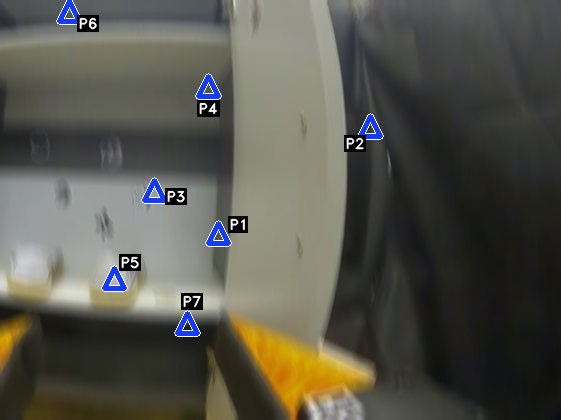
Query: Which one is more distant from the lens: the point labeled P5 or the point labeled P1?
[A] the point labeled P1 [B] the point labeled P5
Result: [A]
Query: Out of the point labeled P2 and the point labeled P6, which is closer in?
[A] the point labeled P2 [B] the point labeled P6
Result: [B]
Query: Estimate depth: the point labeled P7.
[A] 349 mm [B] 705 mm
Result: [B]
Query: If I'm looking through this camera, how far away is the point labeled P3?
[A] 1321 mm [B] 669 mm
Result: [B]
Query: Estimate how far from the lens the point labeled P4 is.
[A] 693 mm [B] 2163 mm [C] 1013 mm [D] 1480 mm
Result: [A]
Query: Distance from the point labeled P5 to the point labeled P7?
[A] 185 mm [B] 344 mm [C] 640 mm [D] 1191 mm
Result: [B]
